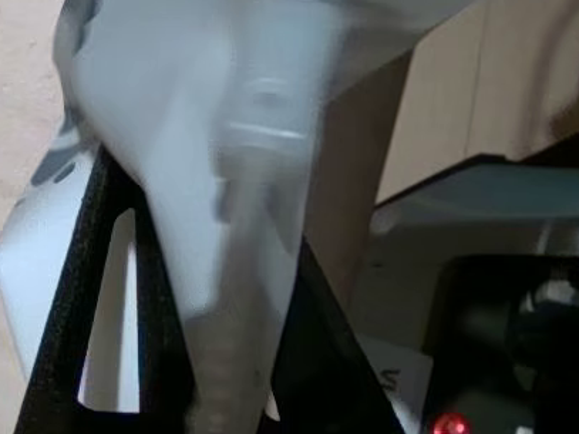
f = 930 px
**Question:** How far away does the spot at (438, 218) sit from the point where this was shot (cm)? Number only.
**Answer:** 78.2

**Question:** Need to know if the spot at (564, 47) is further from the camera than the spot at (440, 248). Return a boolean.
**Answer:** True

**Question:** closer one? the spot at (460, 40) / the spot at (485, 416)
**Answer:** spot at (485, 416)

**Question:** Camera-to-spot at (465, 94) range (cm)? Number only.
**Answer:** 112.9

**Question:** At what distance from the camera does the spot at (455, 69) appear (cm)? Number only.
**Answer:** 113.8

